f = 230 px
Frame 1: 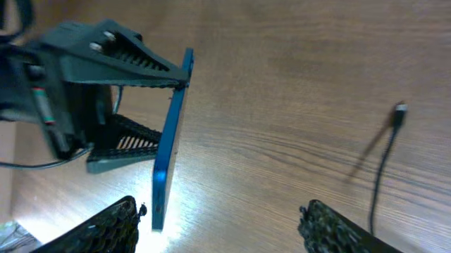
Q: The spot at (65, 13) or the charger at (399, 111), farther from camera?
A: For the spot at (65, 13) versus the charger at (399, 111), the deeper object is the spot at (65, 13).
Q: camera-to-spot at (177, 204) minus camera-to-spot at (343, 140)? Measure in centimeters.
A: The spot at (177, 204) sits deeper in the scene than the spot at (343, 140), by 11.9 cm.
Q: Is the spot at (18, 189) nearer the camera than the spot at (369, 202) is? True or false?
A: false
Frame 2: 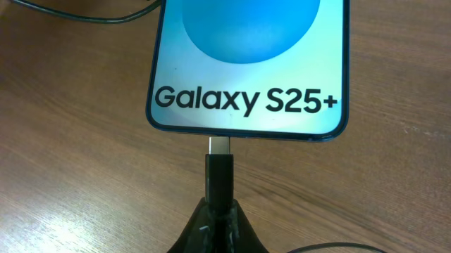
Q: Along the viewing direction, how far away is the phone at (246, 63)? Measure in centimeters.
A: In camera coordinates, the phone at (246, 63) has a depth of 8.9 cm.
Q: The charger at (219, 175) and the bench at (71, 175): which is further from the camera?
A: Of the charger at (219, 175) and the bench at (71, 175), the more distant from the viewpoint is the bench.
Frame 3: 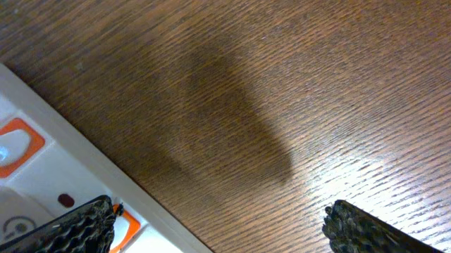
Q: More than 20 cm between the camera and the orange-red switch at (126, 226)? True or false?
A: false
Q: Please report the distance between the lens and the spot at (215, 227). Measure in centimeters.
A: The spot at (215, 227) has a depth from the camera of 12.3 cm.
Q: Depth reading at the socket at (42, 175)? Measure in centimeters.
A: The socket at (42, 175) is at a depth of 9.4 cm.
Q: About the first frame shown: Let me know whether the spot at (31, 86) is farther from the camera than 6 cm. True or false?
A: true
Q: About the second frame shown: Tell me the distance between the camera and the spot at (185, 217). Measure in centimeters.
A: The spot at (185, 217) appears at a camera distance of 33.5 cm.
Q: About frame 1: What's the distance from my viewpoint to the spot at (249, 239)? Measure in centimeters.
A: Seen from the camera, the spot at (249, 239) lies at a depth of 32.6 cm.
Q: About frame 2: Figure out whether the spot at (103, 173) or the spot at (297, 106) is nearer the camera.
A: Between the spot at (297, 106) and the spot at (103, 173), the one closer to the camera is the spot at (297, 106).
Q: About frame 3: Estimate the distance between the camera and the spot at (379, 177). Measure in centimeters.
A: The estimated depth of the spot at (379, 177) from the camera is 11.5 cm.
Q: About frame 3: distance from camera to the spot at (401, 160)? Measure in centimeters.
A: The camera is separated from the spot at (401, 160) by 11.3 cm.
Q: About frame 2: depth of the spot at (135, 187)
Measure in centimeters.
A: Seen from the camera, the spot at (135, 187) lies at a depth of 36.6 cm.
